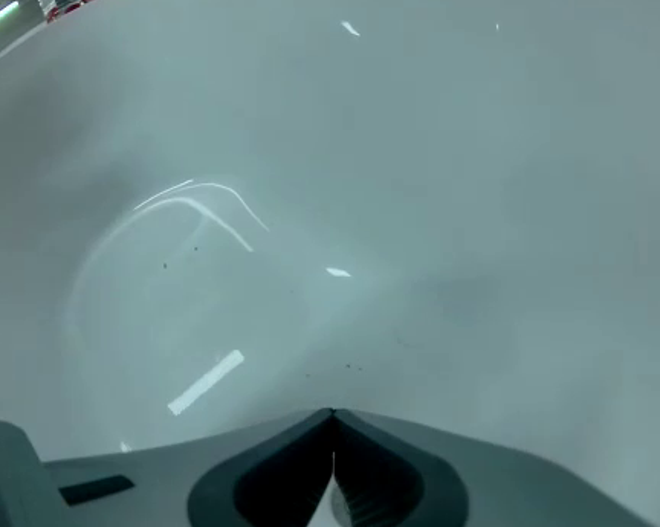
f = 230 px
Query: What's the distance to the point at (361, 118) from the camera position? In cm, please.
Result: 21.5 cm
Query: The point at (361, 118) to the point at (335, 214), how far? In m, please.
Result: 0.117 m
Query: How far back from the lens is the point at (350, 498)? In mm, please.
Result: 72 mm
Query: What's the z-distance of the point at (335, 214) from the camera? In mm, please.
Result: 293 mm
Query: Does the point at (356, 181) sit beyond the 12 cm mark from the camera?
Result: Yes
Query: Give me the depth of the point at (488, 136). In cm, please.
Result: 14.4 cm
